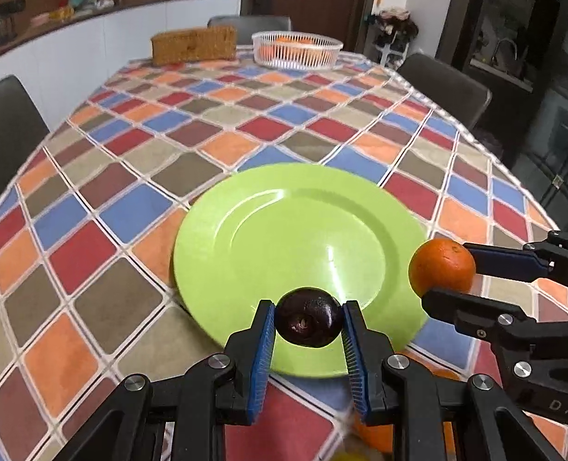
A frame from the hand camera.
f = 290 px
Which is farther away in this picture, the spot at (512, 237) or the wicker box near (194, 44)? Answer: wicker box near (194, 44)
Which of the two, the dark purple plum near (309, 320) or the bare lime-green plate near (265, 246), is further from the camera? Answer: bare lime-green plate
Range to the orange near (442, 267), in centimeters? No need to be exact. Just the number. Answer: 13
